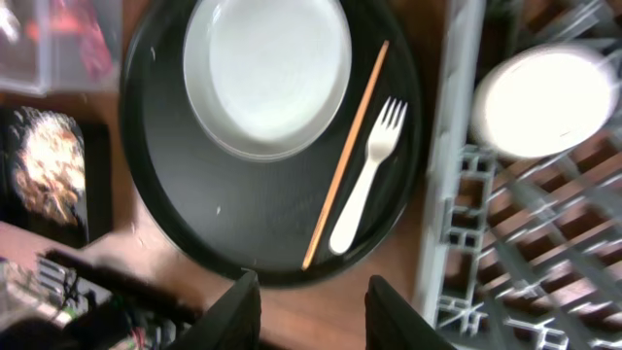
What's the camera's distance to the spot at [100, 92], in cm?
The spot at [100, 92] sits about 42.4 cm away.

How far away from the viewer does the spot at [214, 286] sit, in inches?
Roughly 16.2 in from the viewpoint.

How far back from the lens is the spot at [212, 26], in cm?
Somewhere near 33.7 cm.

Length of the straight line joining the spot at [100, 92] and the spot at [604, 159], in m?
Estimated: 0.551 m.

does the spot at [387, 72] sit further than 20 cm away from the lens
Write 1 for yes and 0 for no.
1

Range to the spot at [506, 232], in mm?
About 272 mm.

